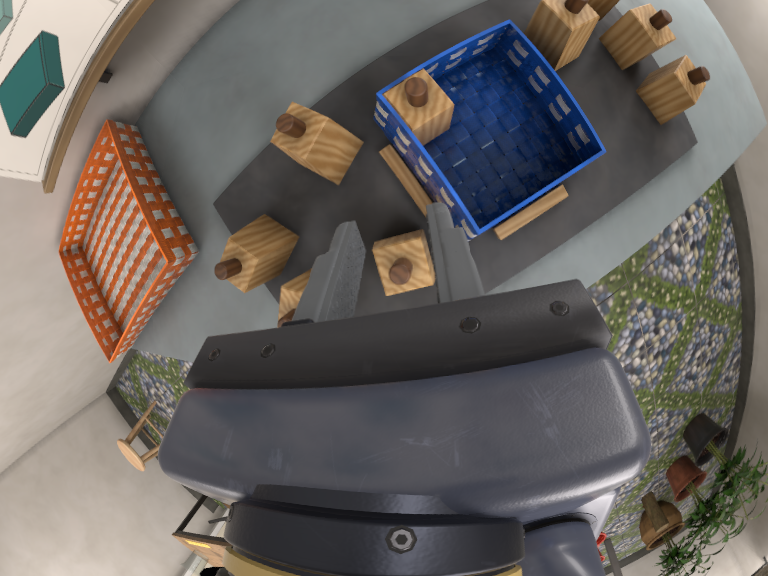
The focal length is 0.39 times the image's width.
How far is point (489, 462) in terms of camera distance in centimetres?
3.8

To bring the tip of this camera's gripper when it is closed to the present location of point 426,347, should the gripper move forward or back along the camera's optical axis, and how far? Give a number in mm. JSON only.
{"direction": "back", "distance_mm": 93}

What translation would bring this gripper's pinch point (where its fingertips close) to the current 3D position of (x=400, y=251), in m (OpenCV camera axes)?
(0.007, 0.003, 0.074)

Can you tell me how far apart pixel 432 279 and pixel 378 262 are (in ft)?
0.152

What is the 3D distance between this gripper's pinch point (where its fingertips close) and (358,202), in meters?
0.162

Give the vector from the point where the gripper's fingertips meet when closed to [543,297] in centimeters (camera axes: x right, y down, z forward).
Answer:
(3.1, 3.3, -9.2)

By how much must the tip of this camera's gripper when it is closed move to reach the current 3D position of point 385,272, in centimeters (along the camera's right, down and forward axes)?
(-0.4, 1.9, 8.1)

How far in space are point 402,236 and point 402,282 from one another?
3.10 inches

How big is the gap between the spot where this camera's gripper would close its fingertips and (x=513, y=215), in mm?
175

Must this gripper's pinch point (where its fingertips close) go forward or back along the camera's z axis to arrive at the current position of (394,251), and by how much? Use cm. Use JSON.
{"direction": "forward", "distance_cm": 7.5}

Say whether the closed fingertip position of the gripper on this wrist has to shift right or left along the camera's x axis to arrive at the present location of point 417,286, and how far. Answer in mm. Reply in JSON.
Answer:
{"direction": "right", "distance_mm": 21}

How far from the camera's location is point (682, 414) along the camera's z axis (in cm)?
104.6

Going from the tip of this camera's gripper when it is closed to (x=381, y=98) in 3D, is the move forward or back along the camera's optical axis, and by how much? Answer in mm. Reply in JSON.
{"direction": "forward", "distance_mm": 39}

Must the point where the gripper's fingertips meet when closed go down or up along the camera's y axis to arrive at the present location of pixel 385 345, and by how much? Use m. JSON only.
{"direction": "down", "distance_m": 0.044}

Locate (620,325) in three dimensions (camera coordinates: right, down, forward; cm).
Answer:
(103.9, 16.5, 100.2)

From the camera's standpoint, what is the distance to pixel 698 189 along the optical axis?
0.223 metres

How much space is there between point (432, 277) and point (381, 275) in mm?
44

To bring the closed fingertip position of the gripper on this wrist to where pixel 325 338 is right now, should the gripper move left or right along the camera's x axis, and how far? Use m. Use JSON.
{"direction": "left", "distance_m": 0.020}

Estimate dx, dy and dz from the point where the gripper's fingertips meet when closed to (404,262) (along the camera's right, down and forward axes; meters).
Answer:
(0.009, 0.013, 0.059)

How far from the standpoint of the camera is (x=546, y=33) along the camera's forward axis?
0.177 metres
